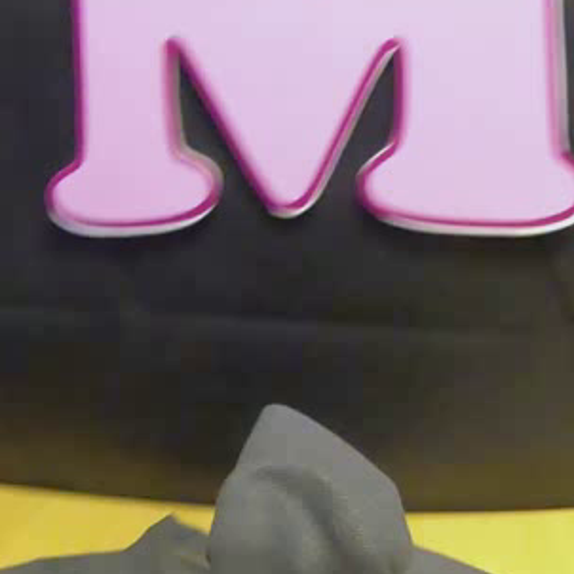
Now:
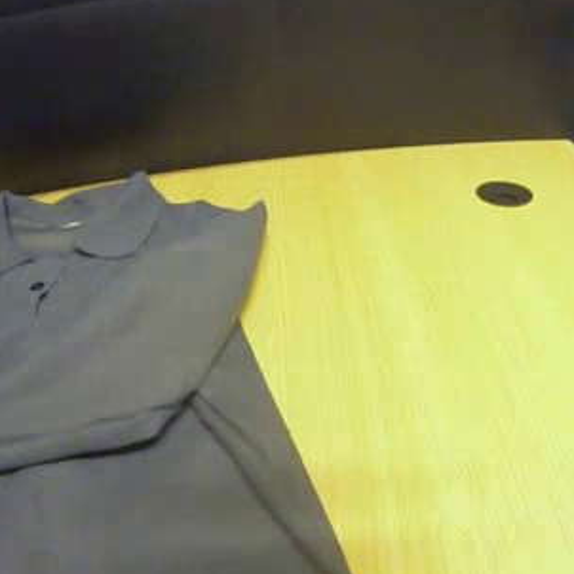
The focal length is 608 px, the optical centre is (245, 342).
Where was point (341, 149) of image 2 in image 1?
[561, 508]
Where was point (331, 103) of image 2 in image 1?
[572, 465]
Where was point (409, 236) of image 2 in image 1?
out of view
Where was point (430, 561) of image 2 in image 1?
out of view
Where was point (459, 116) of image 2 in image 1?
out of view
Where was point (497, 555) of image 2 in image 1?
out of view
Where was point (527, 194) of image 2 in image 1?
out of view
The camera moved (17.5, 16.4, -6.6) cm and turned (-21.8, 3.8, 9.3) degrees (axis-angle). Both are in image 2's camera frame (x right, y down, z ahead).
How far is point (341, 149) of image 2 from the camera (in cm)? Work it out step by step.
Same point in image 1: (561, 508)
Lens distortion: too large to triangulate
Depth by eye ≈ 61.9 cm
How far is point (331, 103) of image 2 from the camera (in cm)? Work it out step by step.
Same point in image 1: (572, 465)
Lens distortion: too large to triangulate
Depth by eye ≈ 56.9 cm
